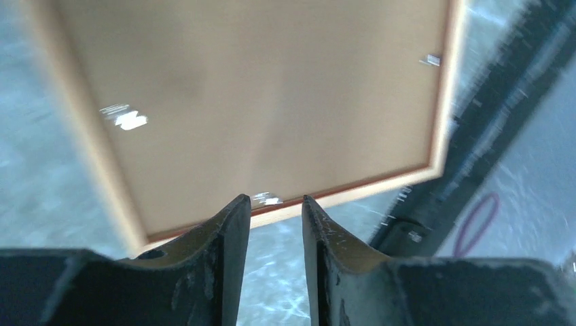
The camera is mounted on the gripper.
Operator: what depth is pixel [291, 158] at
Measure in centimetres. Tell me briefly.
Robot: 28.2 cm.
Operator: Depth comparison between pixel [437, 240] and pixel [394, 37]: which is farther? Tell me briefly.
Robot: I'd go with pixel [437, 240].
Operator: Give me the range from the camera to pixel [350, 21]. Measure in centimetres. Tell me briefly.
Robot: Its depth is about 24.1 cm.
